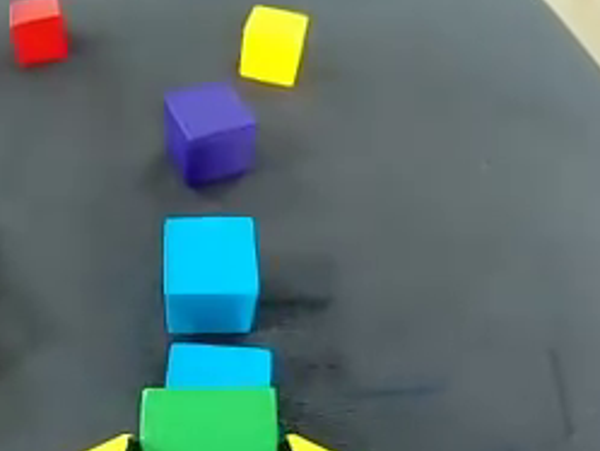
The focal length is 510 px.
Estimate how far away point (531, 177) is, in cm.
24.0
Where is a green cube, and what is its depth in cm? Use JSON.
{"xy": [208, 442], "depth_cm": 10.8}
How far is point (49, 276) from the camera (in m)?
0.191
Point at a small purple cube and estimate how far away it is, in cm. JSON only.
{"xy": [208, 124], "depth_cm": 20.1}
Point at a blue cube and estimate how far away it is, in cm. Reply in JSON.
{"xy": [208, 252], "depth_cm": 16.6}
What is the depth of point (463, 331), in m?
0.188
